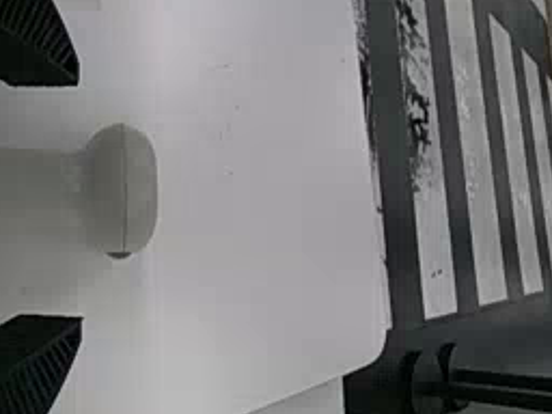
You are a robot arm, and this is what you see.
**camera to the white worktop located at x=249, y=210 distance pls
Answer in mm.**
About 376 mm.

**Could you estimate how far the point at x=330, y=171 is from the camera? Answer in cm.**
Somewhere near 47.0 cm.

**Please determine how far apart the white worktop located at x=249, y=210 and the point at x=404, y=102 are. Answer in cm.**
221.7 cm or so.

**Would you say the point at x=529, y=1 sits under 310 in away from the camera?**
yes

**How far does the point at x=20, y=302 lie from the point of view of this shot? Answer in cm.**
The depth is 23.7 cm.

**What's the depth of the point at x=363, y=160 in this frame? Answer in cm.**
Estimated at 51.8 cm.

